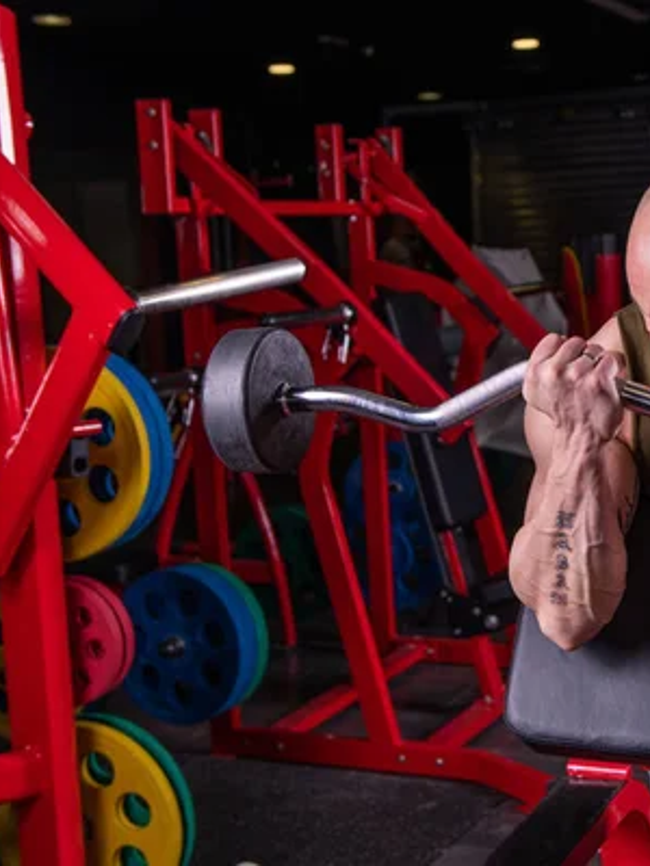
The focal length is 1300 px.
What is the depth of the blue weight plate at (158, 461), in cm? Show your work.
Edges: (118, 355), (130, 541)
Actual size ≈ 26.6 cm
Size in the image = √((130 − 118)² + (541 − 355)²) = 186 px
Distance from the camera = focal length × actual size ÷ size in the image = 1300 × 26.6 ÷ 186 = 185.9 cm
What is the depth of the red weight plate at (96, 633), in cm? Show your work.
Edges: (80, 575), (90, 704)
Actual size ≈ 18.6 cm
Size in the image = √((90 − 80)² + (704 − 575)²) = 129 px
Distance from the camera = focal length × actual size ÷ size in the image = 1300 × 18.6 ÷ 129 = 187.4 cm
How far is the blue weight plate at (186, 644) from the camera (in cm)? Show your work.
Edges: (192, 563), (192, 725)
Actual size ≈ 29.4 cm
Size in the image = 725 − 563 = 162 px
Distance from the camera = focal length × actual size ÷ size in the image = 1300 × 29.4 ÷ 162 = 235.9 cm
